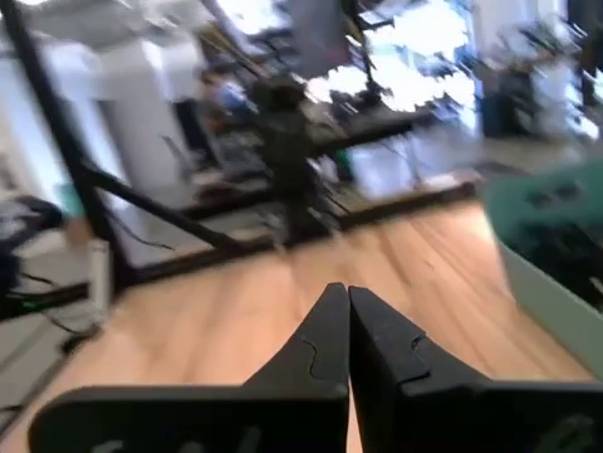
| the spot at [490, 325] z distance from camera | 41.0 cm |
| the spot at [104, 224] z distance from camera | 76.5 cm |
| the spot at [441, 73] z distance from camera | 457.2 cm |
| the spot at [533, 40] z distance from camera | 412.1 cm |
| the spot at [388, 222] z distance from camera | 77.1 cm |
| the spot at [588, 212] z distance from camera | 43.1 cm |
